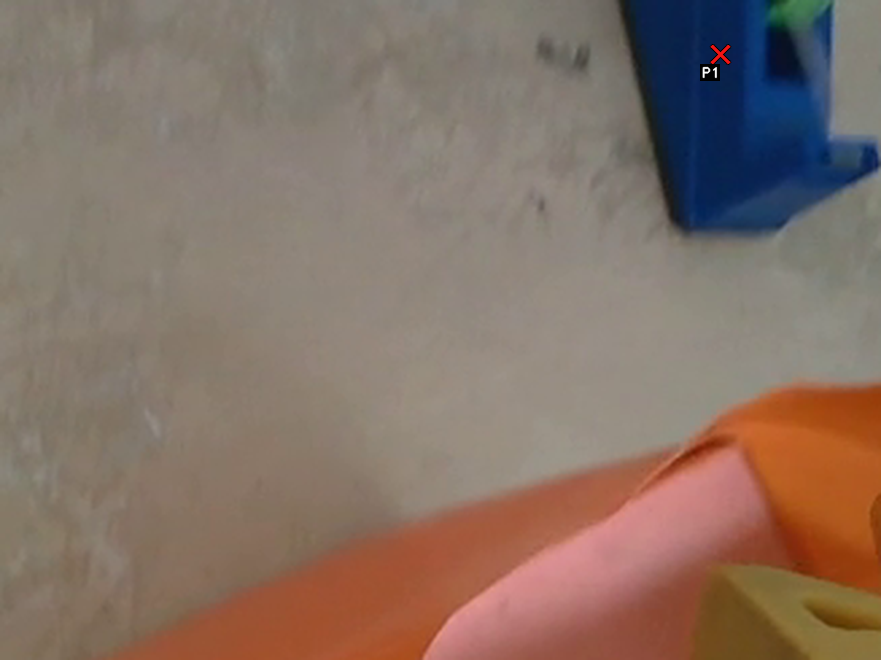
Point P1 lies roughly thirty-nine centimetres from the fingertips.
